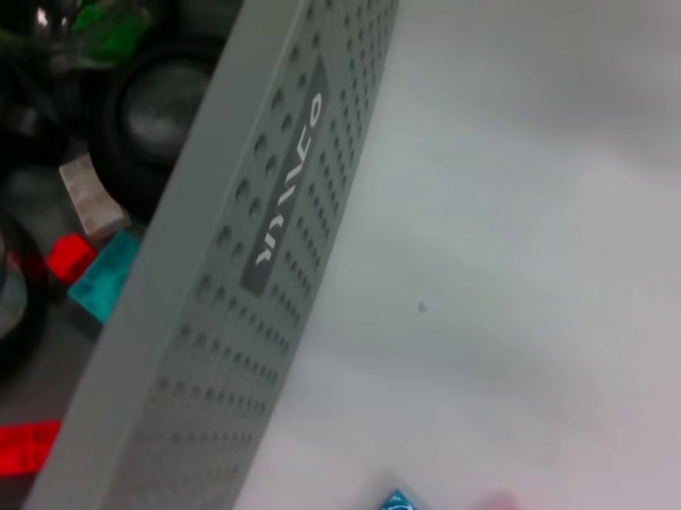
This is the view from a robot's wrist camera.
* **the teal block at pixel (101,276) depth (from camera):** 0.247 meters.
* **the spot at (128,133) to the teal block at pixel (101,276) straight line:** 0.060 meters.
* **the spot at (75,153) distance from the spot at (535,330):** 0.195 meters.
* **depth at the spot at (421,375):** 0.242 meters.
* **the spot at (75,153) z-depth:** 0.265 meters.
